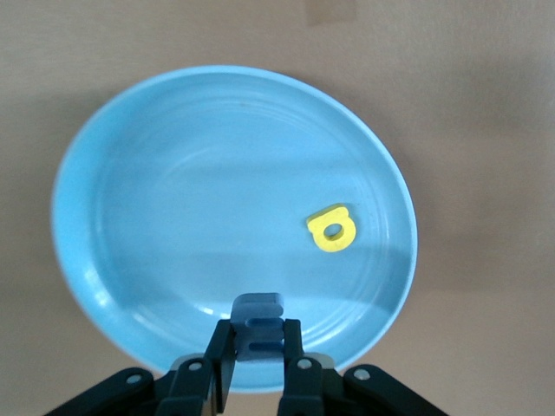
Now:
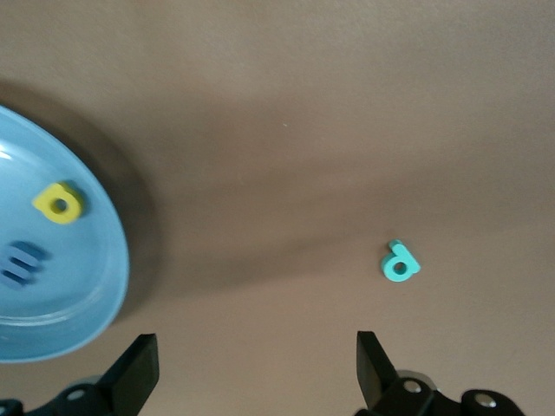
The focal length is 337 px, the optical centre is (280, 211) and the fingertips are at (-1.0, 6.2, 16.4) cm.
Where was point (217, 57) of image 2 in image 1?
out of view
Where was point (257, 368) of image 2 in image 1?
out of view
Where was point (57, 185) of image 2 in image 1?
[342, 208]
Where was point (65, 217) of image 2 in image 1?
[334, 245]
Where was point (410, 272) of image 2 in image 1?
out of view
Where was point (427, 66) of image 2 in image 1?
out of view
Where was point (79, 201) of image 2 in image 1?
[355, 228]
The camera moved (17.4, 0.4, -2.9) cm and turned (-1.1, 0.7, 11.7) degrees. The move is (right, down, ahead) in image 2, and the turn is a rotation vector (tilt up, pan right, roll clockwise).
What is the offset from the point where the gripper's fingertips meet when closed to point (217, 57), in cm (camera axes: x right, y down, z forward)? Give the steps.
Same point in image 1: out of view, so can't triangulate
Depth by eye ~ 19.7 cm
Right of the camera = (x - centre x) * depth / focal length = (217 - 280) * 19.7 / 337 = -3.7 cm
Down from the camera = (y - centre y) * depth / focal length = (57 - 211) * 19.7 / 337 = -9.0 cm
From the fingertips = (right, down, depth) - fingertips = (-3.7, -9.0, 19.7) - (-1.0, 6.2, 16.4) = (-2.7, -15.2, 3.3) cm
Between the fingers? no
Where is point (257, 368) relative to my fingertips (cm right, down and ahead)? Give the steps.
Same point in image 1: out of view, so can't triangulate
Depth by eye ~ 29.8 cm
Right of the camera = (x - centre x) * depth / focal length = (257 - 280) * 29.8 / 337 = -2.0 cm
Down from the camera = (y - centre y) * depth / focal length = (368 - 211) * 29.8 / 337 = 13.9 cm
From the fingertips = (right, down, depth) - fingertips = (-2.0, 13.9, 29.8) - (-1.0, 6.2, 16.4) = (-1.0, 7.7, 13.4) cm
Between the fingers? no
